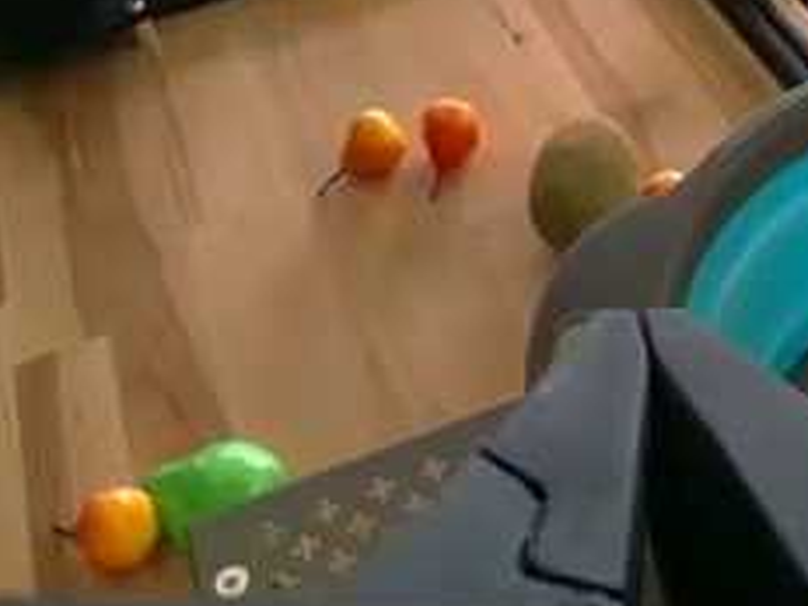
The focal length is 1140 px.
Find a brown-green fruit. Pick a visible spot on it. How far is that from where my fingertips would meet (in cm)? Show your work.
Where the fingertips would meet: pixel (657, 346), depth ≈ 10.9 cm
Brown-green fruit: pixel (589, 159), depth ≈ 52.6 cm
Forward = object depth − fingertip depth = 52.6 − 10.9 = 41.7 cm
Right of the fingertips ≈ 0.9 cm
Down from the fingertips ≈ -1.6 cm
Total distance = √(forward² + right² + down²) = √(41.7² + 0.9² + (-1.6)²) = 41.7 cm
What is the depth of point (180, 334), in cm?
52.8
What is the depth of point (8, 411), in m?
0.505
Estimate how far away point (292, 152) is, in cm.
60.5
